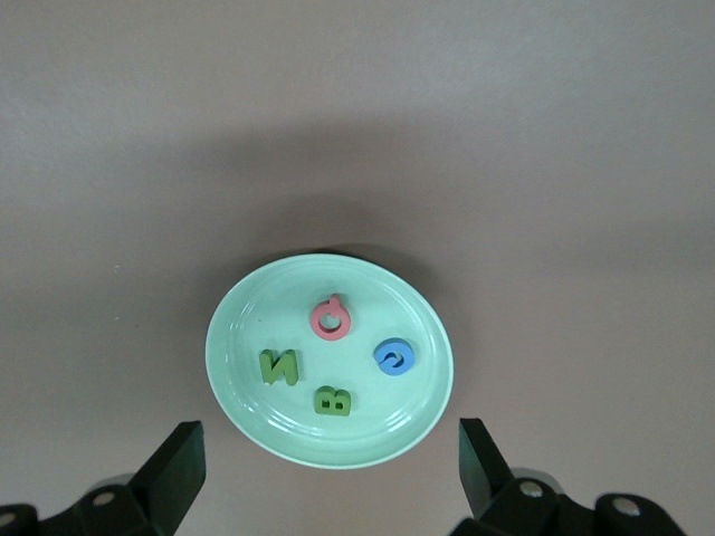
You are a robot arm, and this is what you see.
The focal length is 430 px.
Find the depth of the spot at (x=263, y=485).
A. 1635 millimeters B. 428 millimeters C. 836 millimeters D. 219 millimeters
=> B
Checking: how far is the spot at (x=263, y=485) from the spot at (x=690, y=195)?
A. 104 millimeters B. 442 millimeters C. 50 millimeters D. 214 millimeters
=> B
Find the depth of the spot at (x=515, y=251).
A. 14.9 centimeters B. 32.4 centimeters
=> B
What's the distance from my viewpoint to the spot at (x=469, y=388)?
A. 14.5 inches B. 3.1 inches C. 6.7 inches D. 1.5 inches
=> A
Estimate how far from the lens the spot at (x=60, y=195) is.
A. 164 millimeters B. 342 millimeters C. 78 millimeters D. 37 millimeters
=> B
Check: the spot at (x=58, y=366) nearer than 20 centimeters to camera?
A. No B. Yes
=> A
